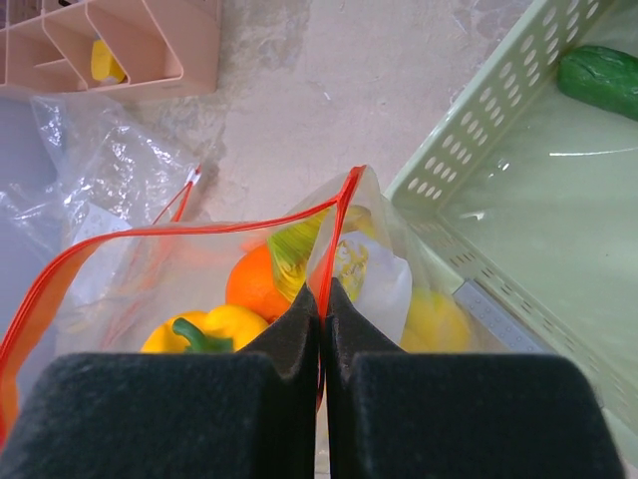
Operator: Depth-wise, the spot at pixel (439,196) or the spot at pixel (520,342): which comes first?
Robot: spot at pixel (520,342)
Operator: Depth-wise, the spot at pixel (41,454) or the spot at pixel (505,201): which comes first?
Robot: spot at pixel (41,454)
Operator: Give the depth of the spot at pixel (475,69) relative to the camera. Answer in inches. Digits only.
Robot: 10.8
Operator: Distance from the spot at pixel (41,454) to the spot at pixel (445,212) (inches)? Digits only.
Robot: 11.0
